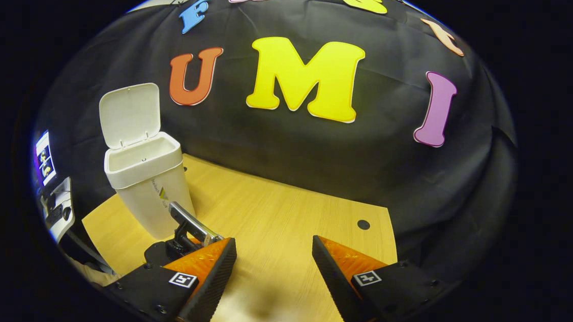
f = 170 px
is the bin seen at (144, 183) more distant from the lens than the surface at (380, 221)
no

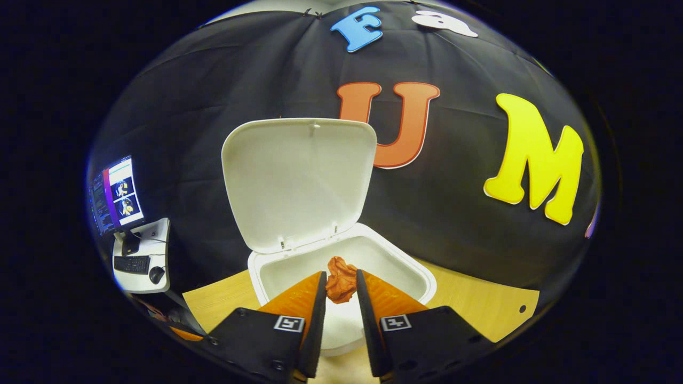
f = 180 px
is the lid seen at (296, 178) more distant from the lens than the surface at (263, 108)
no

